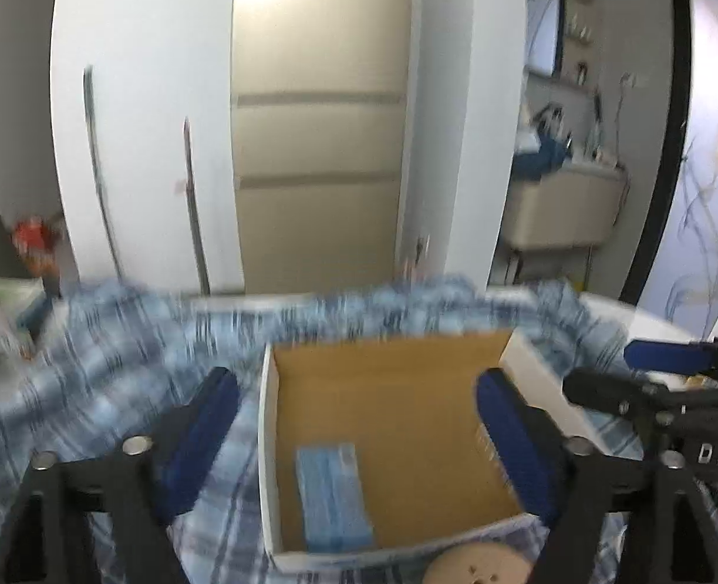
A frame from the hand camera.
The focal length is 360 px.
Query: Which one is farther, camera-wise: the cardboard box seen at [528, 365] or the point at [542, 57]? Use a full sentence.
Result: As for the cardboard box seen at [528, 365] and the point at [542, 57], the farther away is the point at [542, 57].
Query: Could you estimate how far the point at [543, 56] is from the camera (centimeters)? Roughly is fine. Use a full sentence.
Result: The point at [543, 56] appears at a camera distance of 152 cm.
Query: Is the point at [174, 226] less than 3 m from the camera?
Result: Yes.
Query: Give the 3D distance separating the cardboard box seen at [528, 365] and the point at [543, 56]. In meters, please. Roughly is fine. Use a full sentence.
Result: Taking depth into account, the cardboard box seen at [528, 365] and the point at [543, 56] are 2.04 m apart.
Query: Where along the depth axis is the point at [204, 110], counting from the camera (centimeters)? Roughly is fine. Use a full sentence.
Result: In camera coordinates, the point at [204, 110] has a depth of 125 cm.
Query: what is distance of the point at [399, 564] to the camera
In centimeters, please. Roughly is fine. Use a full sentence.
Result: The point at [399, 564] lies at roughly 18 cm from the camera.
